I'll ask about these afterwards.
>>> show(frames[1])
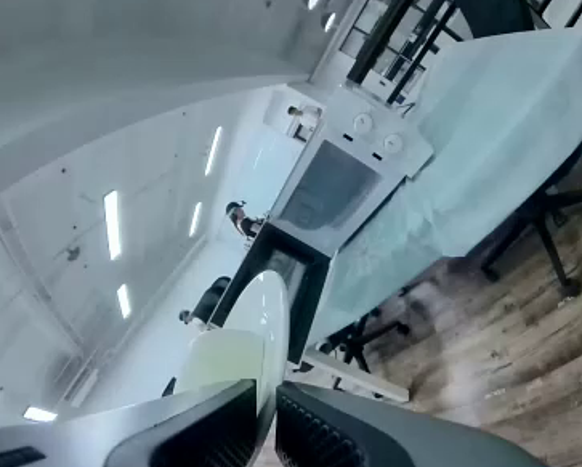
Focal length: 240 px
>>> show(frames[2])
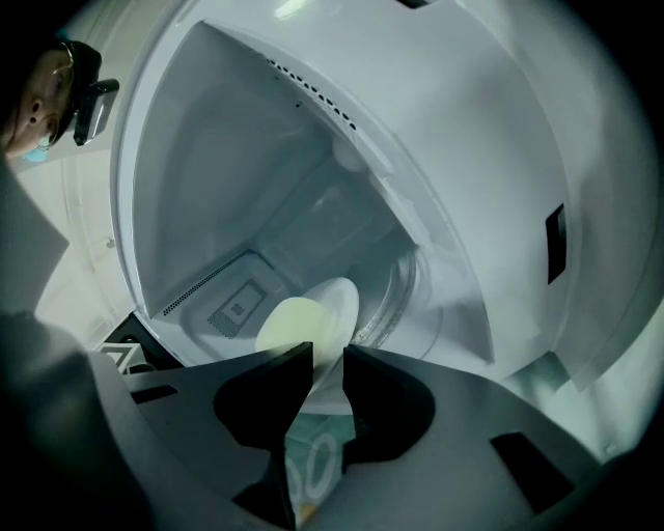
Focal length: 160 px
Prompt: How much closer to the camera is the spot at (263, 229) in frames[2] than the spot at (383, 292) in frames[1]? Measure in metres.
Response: 0.19

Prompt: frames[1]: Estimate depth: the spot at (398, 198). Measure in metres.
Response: 0.57

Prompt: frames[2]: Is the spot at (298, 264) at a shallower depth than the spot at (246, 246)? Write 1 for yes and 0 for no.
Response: 0

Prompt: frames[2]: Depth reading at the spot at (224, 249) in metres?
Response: 0.26

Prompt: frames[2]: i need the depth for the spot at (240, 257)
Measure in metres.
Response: 0.32

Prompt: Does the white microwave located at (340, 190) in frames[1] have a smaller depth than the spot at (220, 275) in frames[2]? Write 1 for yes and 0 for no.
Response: 0

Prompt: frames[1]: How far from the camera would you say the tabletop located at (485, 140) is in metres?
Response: 0.36

